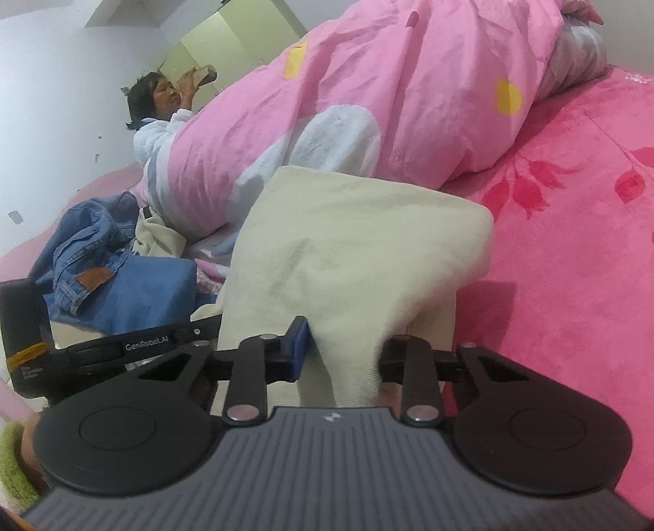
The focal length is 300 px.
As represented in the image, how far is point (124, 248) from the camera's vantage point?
19.57 inches

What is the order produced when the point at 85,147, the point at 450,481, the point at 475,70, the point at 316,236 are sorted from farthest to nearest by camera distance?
the point at 85,147, the point at 475,70, the point at 316,236, the point at 450,481

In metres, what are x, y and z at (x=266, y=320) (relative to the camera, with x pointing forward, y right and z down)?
(0.149, -0.034, 0.033)

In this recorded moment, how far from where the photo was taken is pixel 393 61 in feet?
1.037

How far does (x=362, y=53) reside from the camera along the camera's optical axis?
13.06 inches

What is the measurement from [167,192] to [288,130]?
0.268m

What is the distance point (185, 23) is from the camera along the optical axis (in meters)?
1.960

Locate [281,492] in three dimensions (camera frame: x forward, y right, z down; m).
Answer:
(0.037, -0.008, 0.038)

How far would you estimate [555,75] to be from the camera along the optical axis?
355mm

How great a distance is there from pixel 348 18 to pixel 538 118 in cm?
34.0

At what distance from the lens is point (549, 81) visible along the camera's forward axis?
1.177ft

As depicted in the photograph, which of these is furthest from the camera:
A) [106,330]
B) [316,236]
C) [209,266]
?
[209,266]

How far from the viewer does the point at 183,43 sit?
1929mm

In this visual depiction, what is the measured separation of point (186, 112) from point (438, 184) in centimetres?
97.8

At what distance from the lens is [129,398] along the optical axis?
5.4 cm

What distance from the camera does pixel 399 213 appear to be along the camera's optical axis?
17.2 cm

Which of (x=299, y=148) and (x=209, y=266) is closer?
(x=299, y=148)

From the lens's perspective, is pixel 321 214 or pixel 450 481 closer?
pixel 450 481

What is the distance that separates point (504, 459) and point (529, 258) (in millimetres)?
234

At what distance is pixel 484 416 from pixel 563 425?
0.020 m

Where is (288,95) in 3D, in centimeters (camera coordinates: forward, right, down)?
(34.2, -5.7, -20.1)

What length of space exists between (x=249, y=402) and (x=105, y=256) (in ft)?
1.814

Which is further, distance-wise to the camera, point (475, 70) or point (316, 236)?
point (475, 70)
